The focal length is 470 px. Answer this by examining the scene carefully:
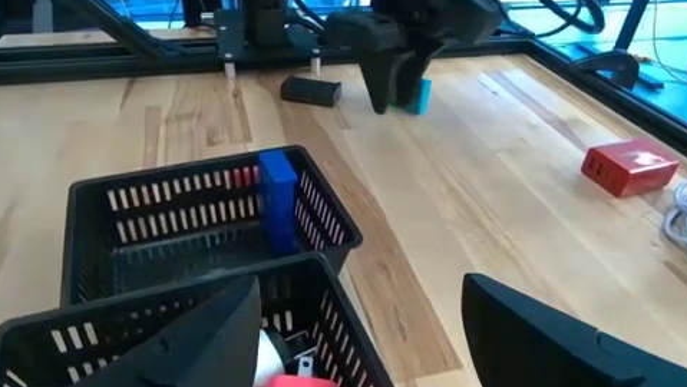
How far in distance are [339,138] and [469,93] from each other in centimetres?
18.9

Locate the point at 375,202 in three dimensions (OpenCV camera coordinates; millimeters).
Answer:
(25, 8, 371)

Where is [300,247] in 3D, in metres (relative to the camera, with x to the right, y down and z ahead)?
(-0.030, 0.037, 0.317)

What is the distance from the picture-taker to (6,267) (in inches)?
11.51

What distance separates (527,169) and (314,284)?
0.866ft

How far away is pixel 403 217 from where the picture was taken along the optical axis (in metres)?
0.357

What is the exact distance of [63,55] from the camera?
542 mm

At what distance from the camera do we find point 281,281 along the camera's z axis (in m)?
0.237

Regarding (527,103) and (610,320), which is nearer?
(610,320)

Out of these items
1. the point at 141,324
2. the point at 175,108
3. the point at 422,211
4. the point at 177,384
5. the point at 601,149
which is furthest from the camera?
the point at 175,108

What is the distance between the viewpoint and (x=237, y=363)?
83 millimetres

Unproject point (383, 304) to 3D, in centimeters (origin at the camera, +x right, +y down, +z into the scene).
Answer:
(2.5, 6.9, 28.6)

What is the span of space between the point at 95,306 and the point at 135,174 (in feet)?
0.361

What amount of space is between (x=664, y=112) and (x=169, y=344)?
0.564m

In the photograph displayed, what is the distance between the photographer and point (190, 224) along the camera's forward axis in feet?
1.048

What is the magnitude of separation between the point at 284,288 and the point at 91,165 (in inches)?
9.94

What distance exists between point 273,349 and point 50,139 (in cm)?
34.1

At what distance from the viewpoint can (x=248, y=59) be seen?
55.4 cm

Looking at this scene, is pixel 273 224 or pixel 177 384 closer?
pixel 177 384

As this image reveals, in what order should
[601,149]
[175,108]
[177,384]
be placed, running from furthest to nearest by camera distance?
[175,108] > [601,149] > [177,384]

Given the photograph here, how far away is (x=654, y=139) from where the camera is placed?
0.482 metres

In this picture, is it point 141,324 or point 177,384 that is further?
point 141,324

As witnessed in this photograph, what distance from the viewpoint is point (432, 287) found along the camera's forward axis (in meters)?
0.300
